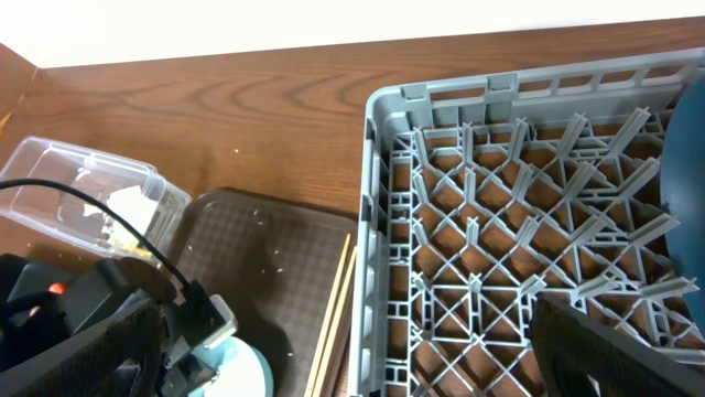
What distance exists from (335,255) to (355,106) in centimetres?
23.1

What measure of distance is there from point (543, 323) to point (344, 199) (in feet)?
1.364

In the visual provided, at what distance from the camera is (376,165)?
40.3 cm

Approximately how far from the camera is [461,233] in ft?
1.369

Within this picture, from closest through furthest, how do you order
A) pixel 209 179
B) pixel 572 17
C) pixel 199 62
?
pixel 572 17, pixel 209 179, pixel 199 62

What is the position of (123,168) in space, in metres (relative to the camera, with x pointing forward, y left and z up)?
(0.549, 0.348, 0.044)

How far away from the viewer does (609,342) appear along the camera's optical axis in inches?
2.62

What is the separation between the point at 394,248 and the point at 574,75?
268mm

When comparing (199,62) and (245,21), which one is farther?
(199,62)

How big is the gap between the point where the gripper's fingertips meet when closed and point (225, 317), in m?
0.323

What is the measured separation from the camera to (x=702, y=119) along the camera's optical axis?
0.276m

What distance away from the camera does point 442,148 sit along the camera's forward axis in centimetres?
45.9

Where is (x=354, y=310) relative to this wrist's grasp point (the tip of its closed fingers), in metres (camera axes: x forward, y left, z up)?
(0.240, -0.005, -0.072)

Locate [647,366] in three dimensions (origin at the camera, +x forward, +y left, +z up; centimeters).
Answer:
(6.2, -5.2, -3.0)

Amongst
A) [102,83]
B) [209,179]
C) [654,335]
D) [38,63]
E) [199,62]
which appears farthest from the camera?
[38,63]

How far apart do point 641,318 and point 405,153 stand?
11.81 inches

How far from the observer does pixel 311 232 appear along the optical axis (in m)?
0.486

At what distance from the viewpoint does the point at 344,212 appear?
487 millimetres

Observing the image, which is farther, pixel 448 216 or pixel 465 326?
pixel 448 216

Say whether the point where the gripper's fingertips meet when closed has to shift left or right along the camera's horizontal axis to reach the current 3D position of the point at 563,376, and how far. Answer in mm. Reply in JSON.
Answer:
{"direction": "right", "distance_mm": 51}

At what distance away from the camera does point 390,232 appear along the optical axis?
0.439 metres

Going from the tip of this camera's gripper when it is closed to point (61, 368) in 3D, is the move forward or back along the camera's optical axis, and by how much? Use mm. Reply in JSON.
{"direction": "back", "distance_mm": 34}

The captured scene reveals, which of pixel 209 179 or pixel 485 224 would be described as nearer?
pixel 485 224

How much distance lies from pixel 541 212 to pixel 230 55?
1.937 feet

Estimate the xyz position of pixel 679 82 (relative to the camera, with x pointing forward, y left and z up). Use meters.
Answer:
(0.357, -0.332, 0.115)

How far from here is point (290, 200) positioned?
0.519 metres

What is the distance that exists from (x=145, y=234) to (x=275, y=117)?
26.0 centimetres
